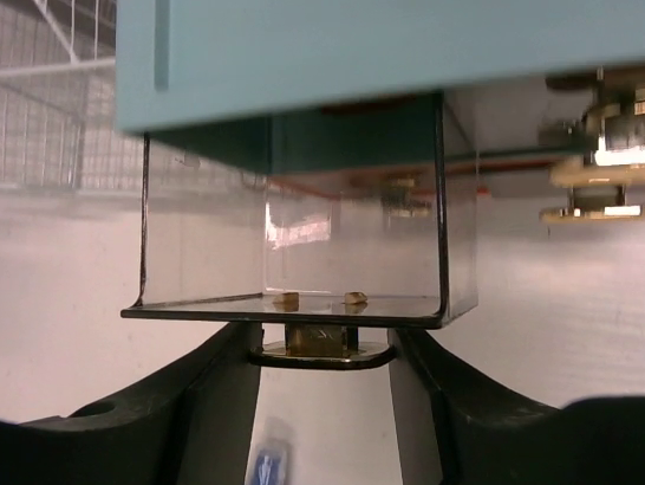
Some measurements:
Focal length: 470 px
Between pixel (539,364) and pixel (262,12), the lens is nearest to pixel (262,12).
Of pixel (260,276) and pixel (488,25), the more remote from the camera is pixel (260,276).
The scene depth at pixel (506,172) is 6 inches.
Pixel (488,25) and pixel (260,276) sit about 4 inches from each other.
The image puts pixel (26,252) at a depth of 14 inches.
